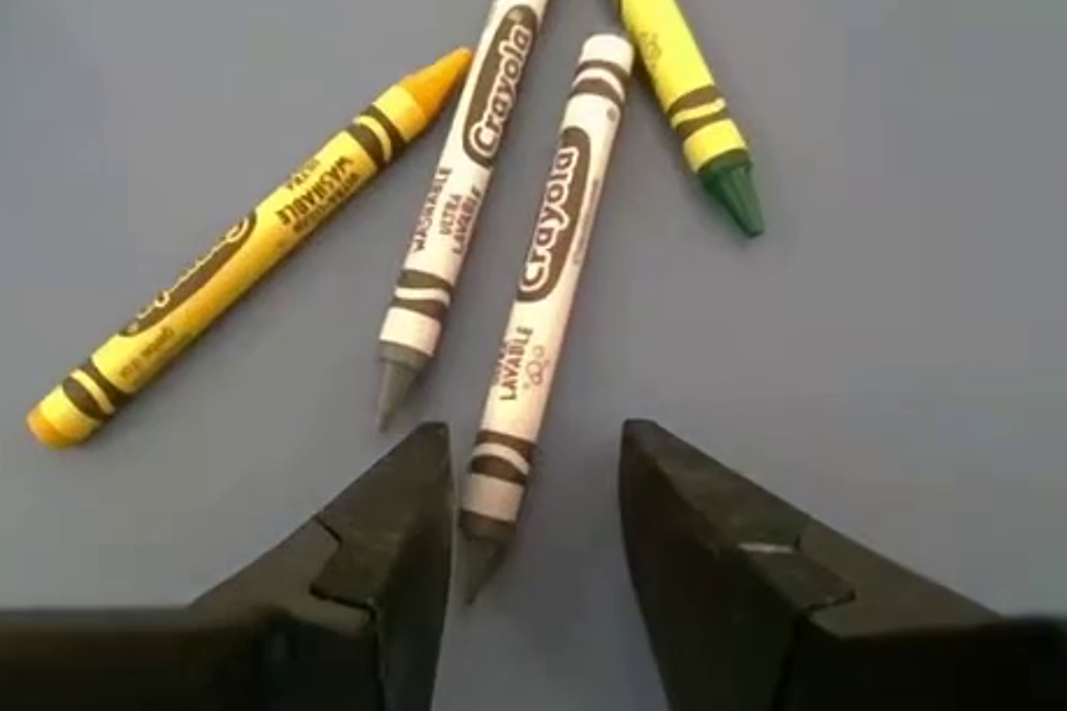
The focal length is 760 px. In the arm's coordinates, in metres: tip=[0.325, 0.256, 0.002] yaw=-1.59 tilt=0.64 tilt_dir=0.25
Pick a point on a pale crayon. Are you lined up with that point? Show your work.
Pale crayon: pixel (535, 266)
Where the gripper would land if it went straight down: (541, 459)
Offset right in the picture ≈ 0.000 m
Offset up in the picture ≈ 0.029 m
Picture right, in the arm's axes = (cos(yaw), sin(yaw)) = (cos(-1.59), sin(-1.59)) = (-0.019, -1.000)
Picture up, in the arm's axes = (-sin(yaw), cos(yaw)) = (1.000, -0.019)
Move = offset right × picture right + offset up × picture up = 0.000 × (-0.019, -1.000) + 0.029 × (1.000, -0.019) = (0.029, -0.001) m
Target = tip + move = (0.325, 0.256) + (0.029, -0.001) = (0.354, 0.255) m
Length of the move = √(0.029² + (-0.001)²) = 0.029 m
Lined up (within 0.02 m)? 0.029 ≥ 0.02, so no
